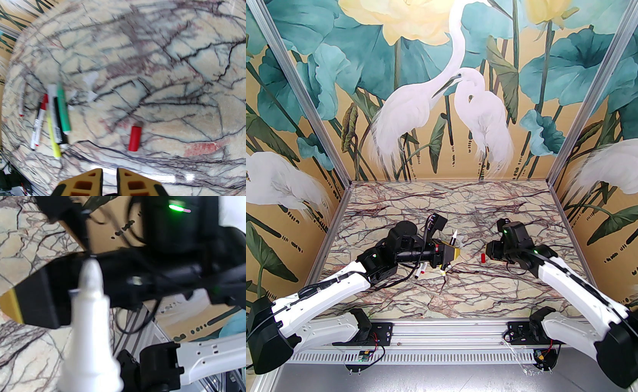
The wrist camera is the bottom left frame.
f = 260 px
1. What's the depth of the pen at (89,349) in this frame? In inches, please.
Depth: 2.0 in.
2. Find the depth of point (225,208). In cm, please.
Around 56.9 cm.
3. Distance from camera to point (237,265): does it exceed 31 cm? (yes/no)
no
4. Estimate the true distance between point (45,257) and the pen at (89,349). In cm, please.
50.4 cm
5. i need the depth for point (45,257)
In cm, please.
52.2 cm or so.
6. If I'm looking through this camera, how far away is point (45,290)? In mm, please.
Approximately 213 mm.
